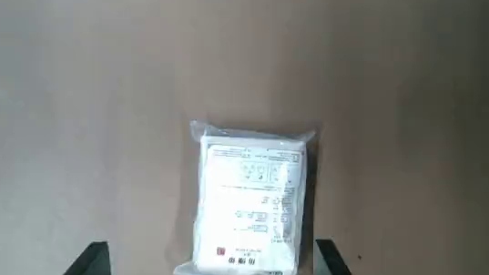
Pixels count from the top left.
Whether the gauze at pixel (250,206) is to the gripper's right. (Y/N) Y
What is the depth gap between the gripper fingertips and the gauze at pixel (250,206), along the approach direction only in millimetres? Leave out the unit. 99
